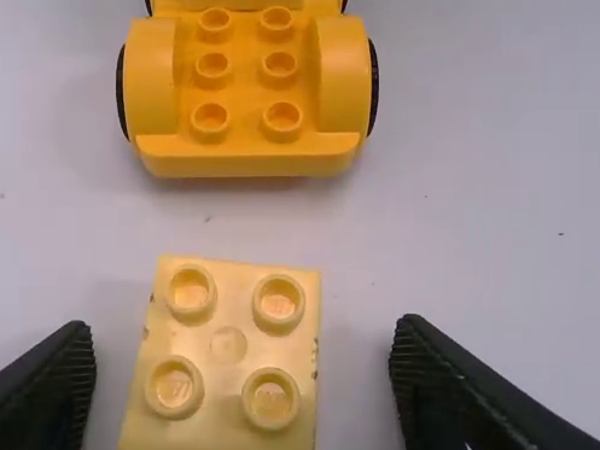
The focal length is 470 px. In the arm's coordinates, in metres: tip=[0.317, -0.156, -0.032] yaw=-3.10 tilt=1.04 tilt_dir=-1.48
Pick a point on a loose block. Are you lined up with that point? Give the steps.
Loose block: at (229, 344)
Spot straight below the gripper: (244, 345)
Offset right in the image ≈ -0.001 m
Offset up in the image ≈ -0.003 m
Image right, in the arm's axes = (cos(yaw), sin(yaw)) = (cos(-3.10), sin(-3.10)) = (-0.999, -0.042)
Image up, in the arm's axes = (-sin(yaw), cos(yaw)) = (0.042, -0.999)
Move = offset right * image right + offset up * image up = -0.001 * (-0.999, -0.042) + (-0.003) * (0.042, -0.999) = (0.001, 0.003) m
Target = tip + move = (0.317, -0.156) + (0.001, 0.003) = (0.318, -0.153) m
Length of the move = sqrt(0.001^2 + 0.003^2) = 0.003 m
Lined up (within 0.02 m)? 0.003 < 0.02, so yes
